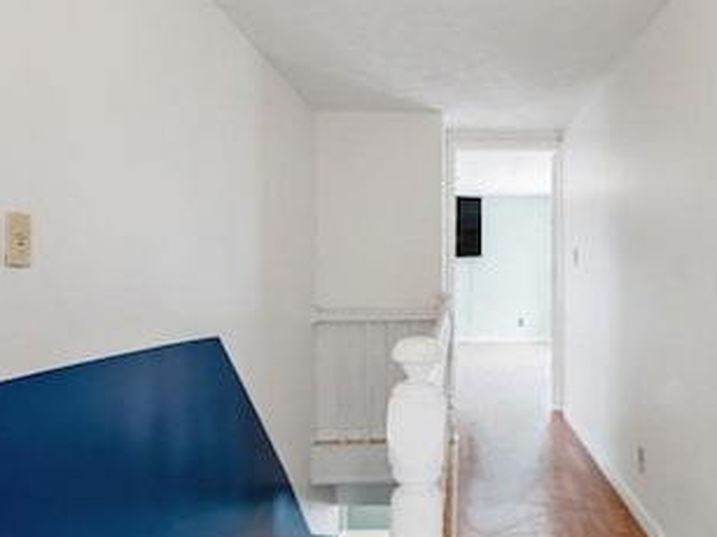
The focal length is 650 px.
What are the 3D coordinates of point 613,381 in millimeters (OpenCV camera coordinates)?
(1367, 605, 3266)

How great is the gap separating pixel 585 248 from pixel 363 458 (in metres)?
2.07

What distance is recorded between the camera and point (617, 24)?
2.73 meters

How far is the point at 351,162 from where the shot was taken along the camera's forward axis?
4708mm

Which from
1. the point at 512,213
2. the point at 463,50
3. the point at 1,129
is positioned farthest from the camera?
the point at 512,213

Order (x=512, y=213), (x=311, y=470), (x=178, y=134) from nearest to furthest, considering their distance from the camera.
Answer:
1. (x=178, y=134)
2. (x=311, y=470)
3. (x=512, y=213)

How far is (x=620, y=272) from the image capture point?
314 centimetres

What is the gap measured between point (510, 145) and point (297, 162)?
176 cm

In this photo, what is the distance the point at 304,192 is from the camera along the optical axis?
4.40 meters

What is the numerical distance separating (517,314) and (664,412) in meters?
8.12

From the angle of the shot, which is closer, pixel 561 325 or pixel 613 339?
pixel 613 339

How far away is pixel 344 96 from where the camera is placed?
426 centimetres

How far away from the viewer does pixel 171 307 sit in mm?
2360

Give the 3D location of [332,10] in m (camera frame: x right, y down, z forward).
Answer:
(-0.08, -1.09, 2.85)

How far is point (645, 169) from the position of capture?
8.98 ft

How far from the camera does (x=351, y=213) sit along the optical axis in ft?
15.5

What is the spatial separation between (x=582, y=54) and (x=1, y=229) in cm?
268

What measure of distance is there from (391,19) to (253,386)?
72.3 inches

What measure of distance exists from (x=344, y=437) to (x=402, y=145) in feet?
6.85

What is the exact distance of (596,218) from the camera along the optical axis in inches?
147

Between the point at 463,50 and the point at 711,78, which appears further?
the point at 463,50

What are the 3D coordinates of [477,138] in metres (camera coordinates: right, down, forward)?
(0.96, -1.01, 5.03)

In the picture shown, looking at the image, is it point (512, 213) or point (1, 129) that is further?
point (512, 213)
